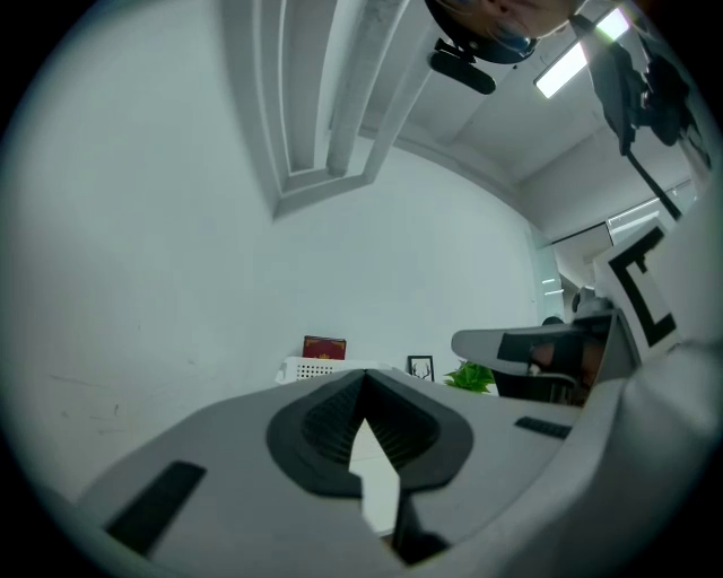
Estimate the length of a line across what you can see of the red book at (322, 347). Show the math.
Physical size ≈ 16.3 cm
Opposite edges: (304, 346), (344, 350)
Apparent size = √((344 - 304)² + (350 - 346)²) = 40 px
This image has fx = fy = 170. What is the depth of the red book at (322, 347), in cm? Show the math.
Distance from the camera = focal length × physical size / apparent size = 170 × 16.3 / 40 = 69.3 cm
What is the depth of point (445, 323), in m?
0.970
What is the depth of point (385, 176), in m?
1.045
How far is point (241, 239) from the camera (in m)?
0.523
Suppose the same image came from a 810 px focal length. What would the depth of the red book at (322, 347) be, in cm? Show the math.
Distance from the camera = focal length × physical size / apparent size = 810 × 16.3 / 40 = 330.1 cm
